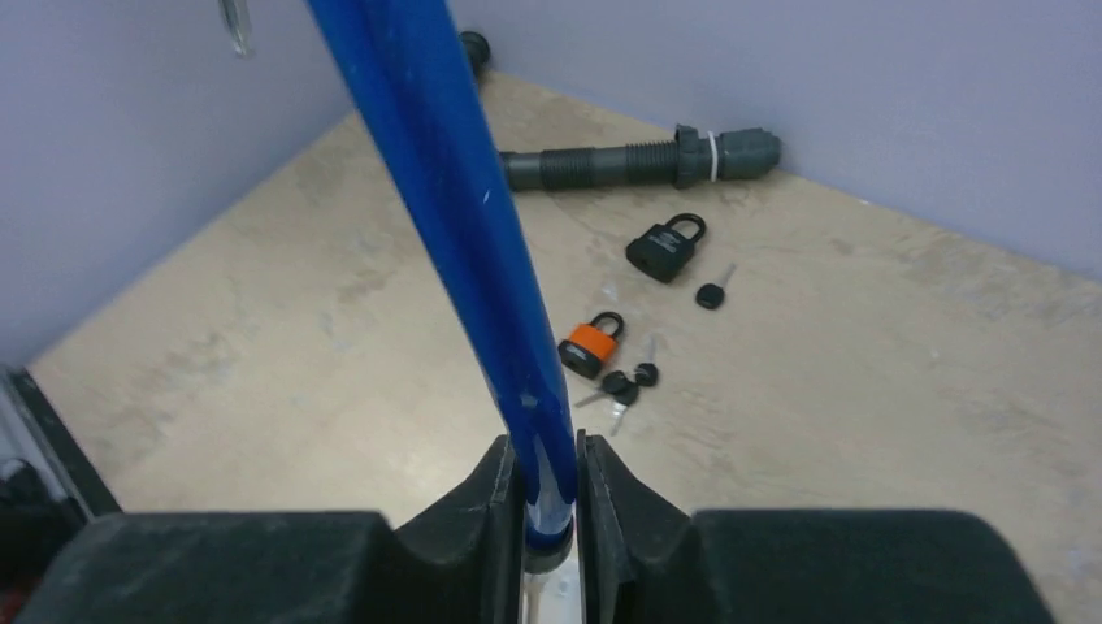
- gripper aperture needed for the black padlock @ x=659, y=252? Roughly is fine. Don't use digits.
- five centimetres
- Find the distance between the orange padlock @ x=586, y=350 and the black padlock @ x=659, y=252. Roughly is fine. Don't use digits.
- thirteen centimetres
